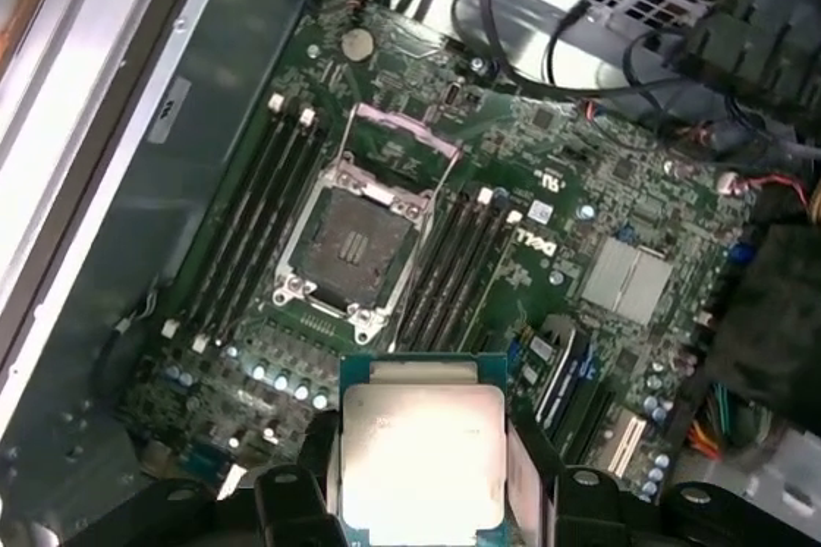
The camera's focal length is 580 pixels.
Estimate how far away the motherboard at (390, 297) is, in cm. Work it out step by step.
True size ≈ 30.8 cm
Edges: (208, 211), (662, 427)
Apparent size = √((662 − 208)² + (427 − 211)²) = 503 px
Distance = focal length × true size / apparent size = 580 × 30.8 / 503 = 35.5 cm
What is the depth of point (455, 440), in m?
0.150
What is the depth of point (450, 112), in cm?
36.1
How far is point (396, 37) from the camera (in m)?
0.362
